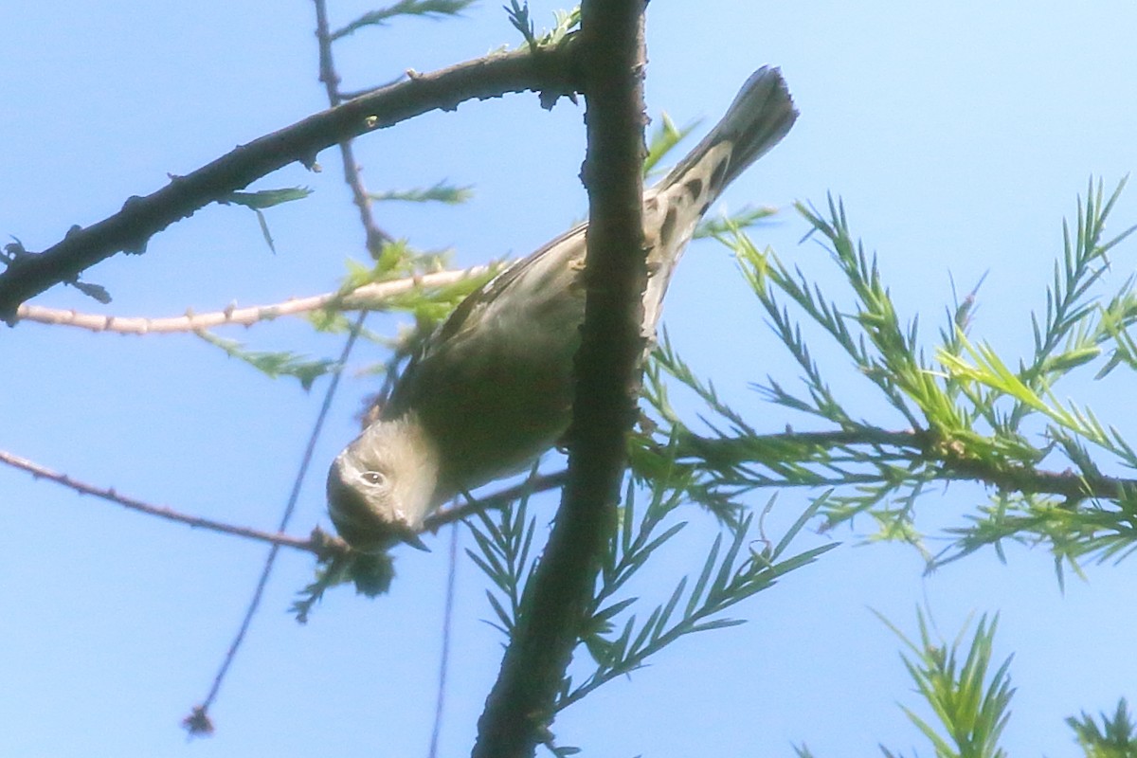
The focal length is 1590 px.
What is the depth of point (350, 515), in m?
0.320
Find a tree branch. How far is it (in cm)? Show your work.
Pixel: (251, 312)
Endpoints: (19, 318), (496, 267)
Span in the image = √((496 - 19)² + (318 - 267)²) = 480 px
Physical span ≈ 9.0 cm
Depth = focal length × physical span / span in the image = 1590 × 9.0 / 480 = 29.8 cm
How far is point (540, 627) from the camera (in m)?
0.229
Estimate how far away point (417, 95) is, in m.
0.226
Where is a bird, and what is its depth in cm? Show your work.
Pixel: (525, 351)
Endpoints: (341, 534), (785, 87)
Span in the image = √((785 - 341)² + (534 - 87)²) = 630 px
Physical span ≈ 13.2 cm
Depth = focal length × physical span / span in the image = 1590 × 13.2 / 630 = 33.3 cm
